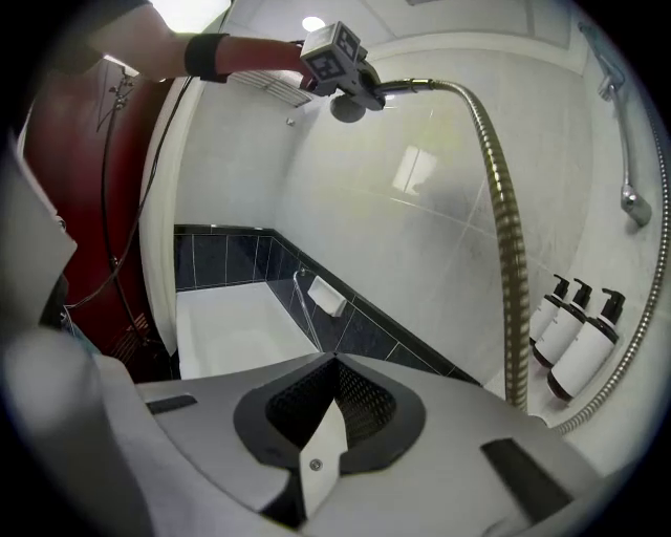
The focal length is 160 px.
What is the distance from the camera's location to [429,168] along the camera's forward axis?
42.3cm

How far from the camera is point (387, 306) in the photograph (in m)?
0.58

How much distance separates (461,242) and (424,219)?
0.14 m

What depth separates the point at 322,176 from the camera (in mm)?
765

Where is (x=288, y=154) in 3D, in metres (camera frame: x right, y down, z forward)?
(-0.343, -0.840, 0.948)

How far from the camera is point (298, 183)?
0.92 meters

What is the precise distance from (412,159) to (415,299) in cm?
48.9

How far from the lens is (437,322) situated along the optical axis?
457mm

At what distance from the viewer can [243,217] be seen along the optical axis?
991mm

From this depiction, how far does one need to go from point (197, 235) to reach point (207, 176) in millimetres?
375

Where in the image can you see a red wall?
(85, 211)

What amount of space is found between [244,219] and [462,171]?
1226mm

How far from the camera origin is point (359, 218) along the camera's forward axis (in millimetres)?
637

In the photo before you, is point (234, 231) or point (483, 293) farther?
point (234, 231)

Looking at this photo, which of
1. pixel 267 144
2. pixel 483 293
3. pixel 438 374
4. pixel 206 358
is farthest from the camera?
pixel 267 144

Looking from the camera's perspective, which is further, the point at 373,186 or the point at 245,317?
the point at 245,317

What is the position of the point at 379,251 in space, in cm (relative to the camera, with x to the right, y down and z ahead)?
(15.9, -8.2, 58.9)

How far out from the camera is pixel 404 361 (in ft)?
1.79
